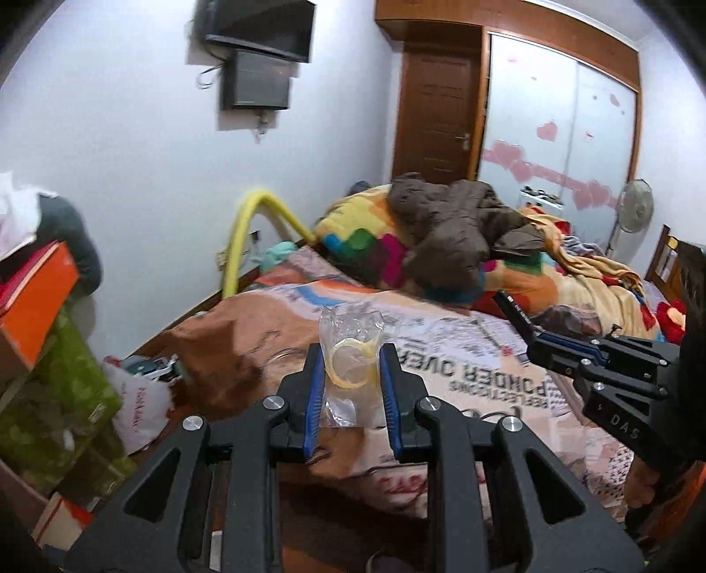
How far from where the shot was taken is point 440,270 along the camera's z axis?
0.631m

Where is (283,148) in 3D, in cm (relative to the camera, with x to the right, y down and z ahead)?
(-40.8, -77.9, 137.6)

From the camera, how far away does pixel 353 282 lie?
0.851 meters

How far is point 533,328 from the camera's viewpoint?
161 mm

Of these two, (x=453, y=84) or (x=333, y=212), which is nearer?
(x=333, y=212)

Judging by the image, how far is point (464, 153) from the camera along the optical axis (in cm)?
245.5

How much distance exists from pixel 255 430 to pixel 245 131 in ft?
4.540

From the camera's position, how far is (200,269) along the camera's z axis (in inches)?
44.66

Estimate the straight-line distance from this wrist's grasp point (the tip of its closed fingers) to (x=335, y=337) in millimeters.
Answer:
15

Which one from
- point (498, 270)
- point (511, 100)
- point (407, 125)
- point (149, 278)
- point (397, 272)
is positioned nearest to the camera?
point (498, 270)

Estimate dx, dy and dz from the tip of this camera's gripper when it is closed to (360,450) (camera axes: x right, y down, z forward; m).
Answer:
(0.010, 0.229, 0.240)

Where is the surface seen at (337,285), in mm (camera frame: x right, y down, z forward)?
(-43, 4, 687)

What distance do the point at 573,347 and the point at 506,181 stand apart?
2271mm

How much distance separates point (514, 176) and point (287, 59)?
6.216 ft

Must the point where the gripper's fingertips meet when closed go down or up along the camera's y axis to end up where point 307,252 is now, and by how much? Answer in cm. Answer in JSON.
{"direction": "up", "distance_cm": 13.4}

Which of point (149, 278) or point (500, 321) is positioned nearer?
point (500, 321)

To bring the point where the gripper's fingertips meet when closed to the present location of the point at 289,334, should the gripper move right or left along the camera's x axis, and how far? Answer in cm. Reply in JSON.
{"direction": "left", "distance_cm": 11.9}

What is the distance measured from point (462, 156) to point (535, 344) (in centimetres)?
290.1

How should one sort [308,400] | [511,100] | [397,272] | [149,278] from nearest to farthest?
1. [308,400]
2. [397,272]
3. [149,278]
4. [511,100]

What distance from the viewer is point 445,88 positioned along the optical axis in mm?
2192

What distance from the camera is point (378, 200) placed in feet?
3.182

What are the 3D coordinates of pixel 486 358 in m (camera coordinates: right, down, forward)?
(0.269, 0.152, 0.491)

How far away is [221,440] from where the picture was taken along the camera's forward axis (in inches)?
2.57

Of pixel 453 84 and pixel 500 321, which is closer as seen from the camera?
pixel 500 321

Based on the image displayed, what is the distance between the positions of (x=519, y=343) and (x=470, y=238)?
27.6 centimetres

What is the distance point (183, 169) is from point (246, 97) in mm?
419

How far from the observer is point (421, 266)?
662 mm
